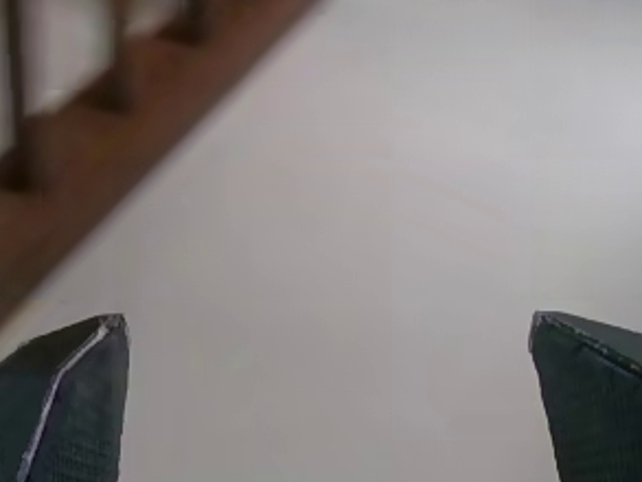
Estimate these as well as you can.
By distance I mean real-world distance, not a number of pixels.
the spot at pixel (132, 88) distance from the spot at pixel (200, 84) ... 0.026 m.
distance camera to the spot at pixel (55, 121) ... 0.208 m.
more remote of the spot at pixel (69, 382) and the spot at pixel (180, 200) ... The spot at pixel (180, 200).
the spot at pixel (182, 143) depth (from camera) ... 0.236 m.
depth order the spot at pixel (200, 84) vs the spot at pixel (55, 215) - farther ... The spot at pixel (200, 84).
